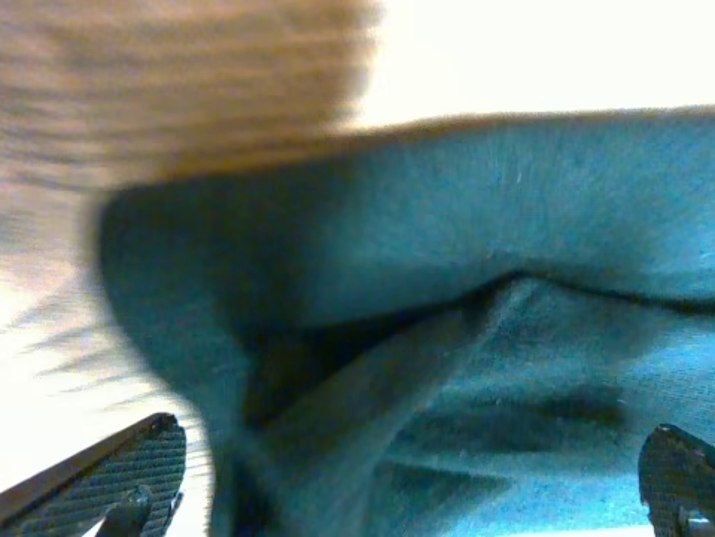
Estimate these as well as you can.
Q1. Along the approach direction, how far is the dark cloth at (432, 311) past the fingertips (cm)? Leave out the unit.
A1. 3.4

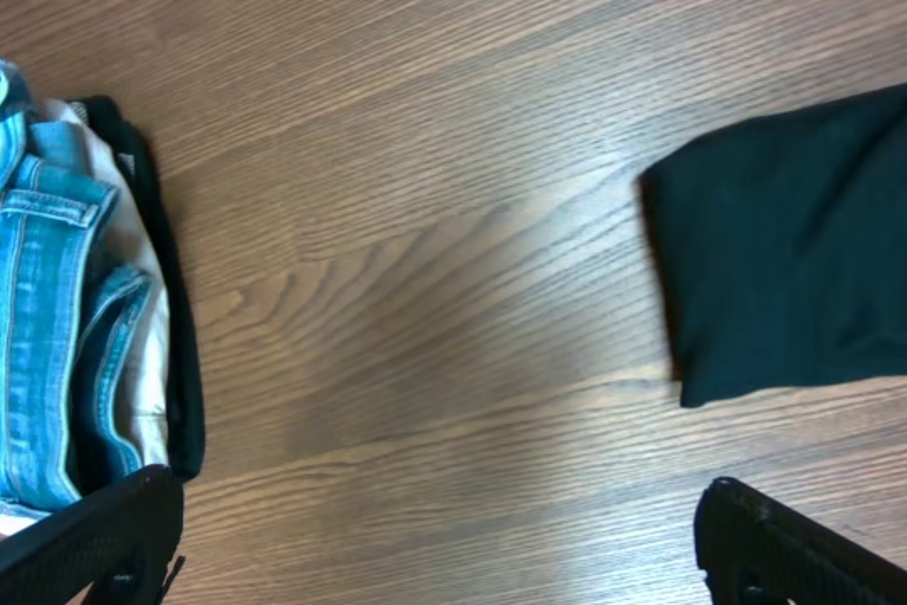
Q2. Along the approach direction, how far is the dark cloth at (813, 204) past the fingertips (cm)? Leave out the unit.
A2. 23.3

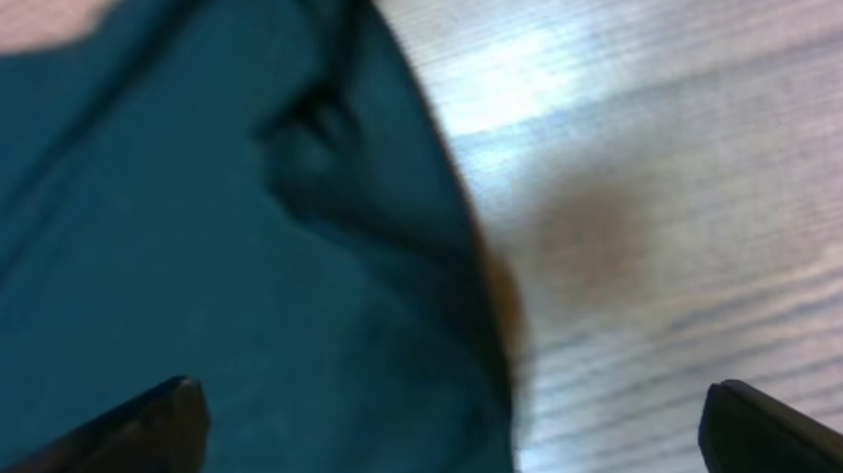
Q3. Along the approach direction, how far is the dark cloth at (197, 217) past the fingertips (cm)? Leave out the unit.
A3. 14.8

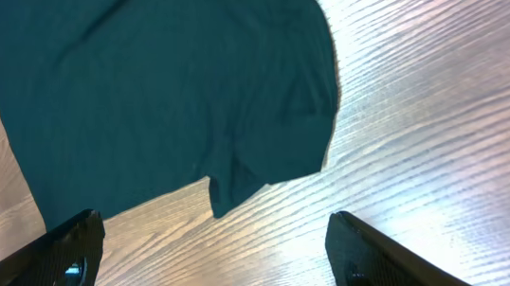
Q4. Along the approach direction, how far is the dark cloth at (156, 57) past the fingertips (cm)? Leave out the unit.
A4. 36.1

